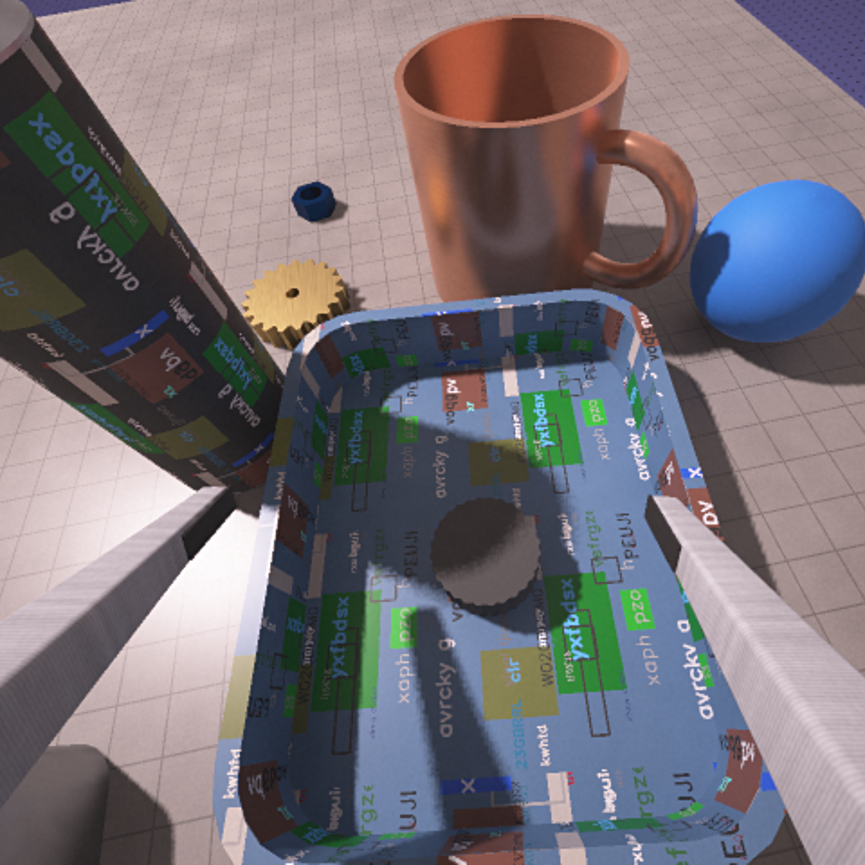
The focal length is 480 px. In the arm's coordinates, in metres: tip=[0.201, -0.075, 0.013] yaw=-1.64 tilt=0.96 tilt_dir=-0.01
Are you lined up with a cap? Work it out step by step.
Cap: at (485, 555)
Spot straight below the gripper: (455, 542)
Offset right in the image ≈ 0.009 m
Offset up in the image ≈ -0.004 m
Image right, in the arm's axes = (cos(yaw), sin(yaw)) = (cos(-1.64), sin(-1.64)) = (-0.069, -0.998)
Image up, in the arm's axes = (-sin(yaw), cos(yaw)) = (0.998, -0.069)
Move = offset right × image right + offset up × image up = 0.009 × (-0.069, -0.998) + (-0.004) × (0.998, -0.069) = (-0.005, -0.009) m
Target = tip + move = (0.201, -0.075) + (-0.005, -0.009) = (0.196, -0.084) m
Length of the move = √((-0.005)² + (-0.009)²) = 0.010 m
Lined up (within 0.02 m)? 0.010 < 0.02, so yes
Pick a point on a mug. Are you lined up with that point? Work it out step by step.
Mug: at (532, 172)
Spot straight below the gripper: (455, 542)
Offset right in the image ≈ 0.025 m
Offset up in the image ≈ 0.103 m
Image right, in the arm's axes = (cos(yaw), sin(yaw)) = (cos(-1.64), sin(-1.64)) = (-0.069, -0.998)
Image up, in the arm's axes = (-sin(yaw), cos(yaw)) = (0.998, -0.069)
Move = offset right × image right + offset up × image up = 0.025 × (-0.069, -0.998) + 0.103 × (0.998, -0.069) = (0.101, -0.032) m
Target = tip + move = (0.201, -0.075) + (0.101, -0.032) = (0.302, -0.107) m
Length of the move = √(0.101² + (-0.032)²) = 0.106 m
Lined up (within 0.02 m)? 0.106 ≥ 0.02, so no
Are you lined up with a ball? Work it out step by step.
Ball: at (779, 260)
Spot straight below the gripper: (455, 542)
Offset right in the image ≈ 0.104 m
Offset up in the image ≈ 0.085 m
Image right, in the arm's axes = (cos(yaw), sin(yaw)) = (cos(-1.64), sin(-1.64)) = (-0.069, -0.998)
Image up, in the arm's axes = (-sin(yaw), cos(yaw)) = (0.998, -0.069)
Move = offset right × image right + offset up × image up = 0.104 × (-0.069, -0.998) + 0.085 × (0.998, -0.069) = (0.078, -0.110) m
Target = tip + move = (0.201, -0.075) + (0.078, -0.110) = (0.279, -0.185) m
Length of the move = √(0.078² + (-0.110)²) = 0.135 m
Lined up (within 0.02 m)? 0.135 ≥ 0.02, so no
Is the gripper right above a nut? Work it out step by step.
Nut: at (318, 206)
Spot straight below the gripper: (455, 542)
Offset right in the image ≈ -0.085 m
Offset up in the image ≈ 0.187 m
Image right, in the arm's axes = (cos(yaw), sin(yaw)) = (cos(-1.64), sin(-1.64)) = (-0.069, -0.998)
Image up, in the arm's axes = (-sin(yaw), cos(yaw)) = (0.998, -0.069)
Move = offset right × image right + offset up × image up = -0.085 × (-0.069, -0.998) + 0.187 × (0.998, -0.069) = (0.192, 0.072) m
Target = tip + move = (0.201, -0.075) + (0.192, 0.072) = (0.393, -0.003) m
Length of the move = √(0.192² + 0.072²) = 0.205 m
Lined up (within 0.02 m)? 0.205 ≥ 0.02, so no
